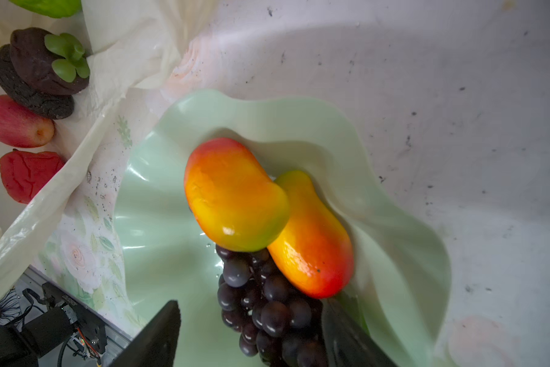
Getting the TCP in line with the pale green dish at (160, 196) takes 7.7 cm to the left and 0.5 cm up.
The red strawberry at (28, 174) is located 33.7 cm from the end effector's fingertips.
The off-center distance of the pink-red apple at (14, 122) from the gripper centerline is 28.8 cm to the left.
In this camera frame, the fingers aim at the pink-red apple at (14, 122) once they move up.
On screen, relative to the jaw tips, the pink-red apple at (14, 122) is higher.
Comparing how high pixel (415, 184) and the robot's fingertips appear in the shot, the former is higher.
